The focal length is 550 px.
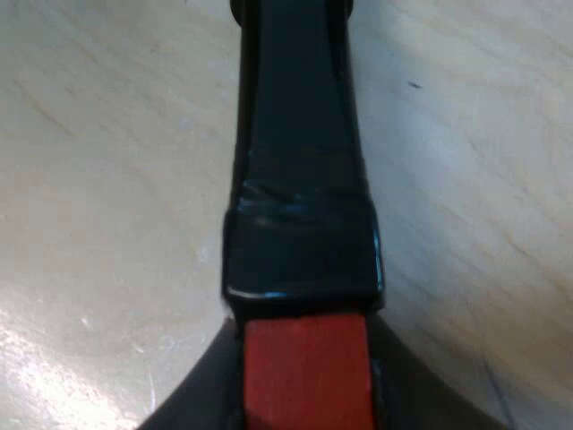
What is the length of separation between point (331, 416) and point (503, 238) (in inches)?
3.63

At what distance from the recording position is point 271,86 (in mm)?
96

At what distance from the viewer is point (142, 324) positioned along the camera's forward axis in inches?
5.82

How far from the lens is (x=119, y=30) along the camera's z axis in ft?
0.566

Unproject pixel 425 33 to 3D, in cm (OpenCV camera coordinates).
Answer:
(4.0, -5.9, 17.0)

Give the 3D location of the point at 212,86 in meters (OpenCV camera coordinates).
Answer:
(-0.025, -0.042, 0.167)

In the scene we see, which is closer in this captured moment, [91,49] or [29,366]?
[29,366]

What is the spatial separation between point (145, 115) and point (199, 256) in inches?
1.85

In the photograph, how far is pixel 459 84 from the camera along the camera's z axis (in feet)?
0.542

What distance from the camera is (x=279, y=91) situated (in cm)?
9.6

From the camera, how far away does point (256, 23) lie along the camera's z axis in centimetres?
10.2

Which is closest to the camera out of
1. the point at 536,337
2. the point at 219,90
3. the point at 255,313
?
the point at 255,313

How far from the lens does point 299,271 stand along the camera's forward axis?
0.276 ft

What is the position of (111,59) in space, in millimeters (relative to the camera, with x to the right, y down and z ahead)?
(-56, -51, 170)

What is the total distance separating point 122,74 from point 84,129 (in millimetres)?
21

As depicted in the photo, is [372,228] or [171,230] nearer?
[372,228]

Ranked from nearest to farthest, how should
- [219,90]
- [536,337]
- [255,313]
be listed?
1. [255,313]
2. [536,337]
3. [219,90]

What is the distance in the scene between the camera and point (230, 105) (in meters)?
0.165

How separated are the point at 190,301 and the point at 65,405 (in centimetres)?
4.1

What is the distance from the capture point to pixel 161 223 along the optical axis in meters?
0.155

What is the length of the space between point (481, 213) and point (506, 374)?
4.4 centimetres

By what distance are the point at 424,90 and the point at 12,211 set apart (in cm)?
12.5

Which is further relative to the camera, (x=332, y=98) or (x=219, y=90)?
(x=219, y=90)
